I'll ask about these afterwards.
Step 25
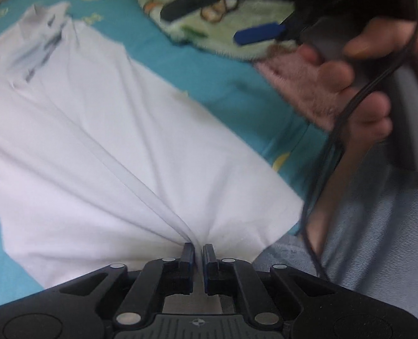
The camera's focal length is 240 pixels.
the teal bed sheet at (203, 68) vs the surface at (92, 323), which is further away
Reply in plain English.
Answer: The teal bed sheet at (203, 68) is further away.
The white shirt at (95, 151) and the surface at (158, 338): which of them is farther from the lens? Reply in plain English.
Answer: Farther: the white shirt at (95, 151)
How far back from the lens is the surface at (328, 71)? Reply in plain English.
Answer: Somewhere near 5.5 inches.
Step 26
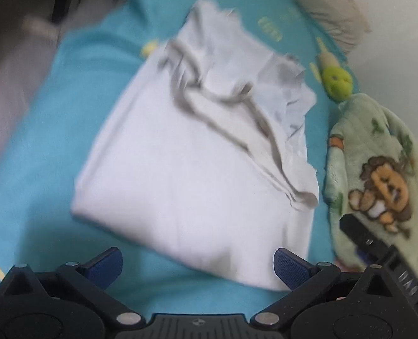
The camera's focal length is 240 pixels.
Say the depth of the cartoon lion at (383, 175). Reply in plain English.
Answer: Around 16.5 inches.
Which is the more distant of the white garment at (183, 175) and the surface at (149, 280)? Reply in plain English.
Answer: The white garment at (183, 175) lies farther out.
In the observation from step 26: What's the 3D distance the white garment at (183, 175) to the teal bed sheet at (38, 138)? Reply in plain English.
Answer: Best guess: 6.1 inches.
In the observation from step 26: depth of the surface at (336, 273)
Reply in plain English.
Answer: About 3.2 inches from the camera.
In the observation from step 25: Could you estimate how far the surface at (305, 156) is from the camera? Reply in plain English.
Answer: Around 11.2 inches.
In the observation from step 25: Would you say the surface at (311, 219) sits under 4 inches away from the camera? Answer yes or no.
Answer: no
